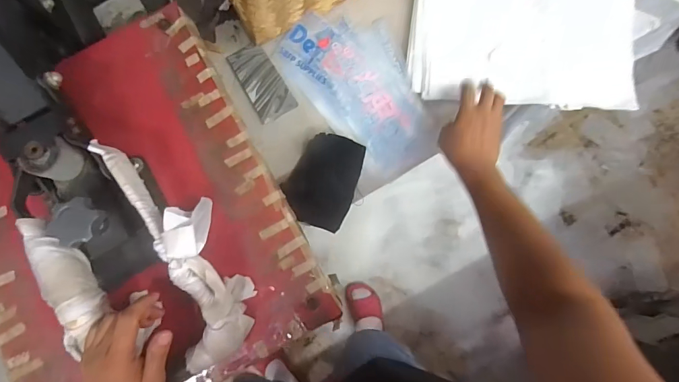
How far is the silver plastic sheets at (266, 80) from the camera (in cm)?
69.0
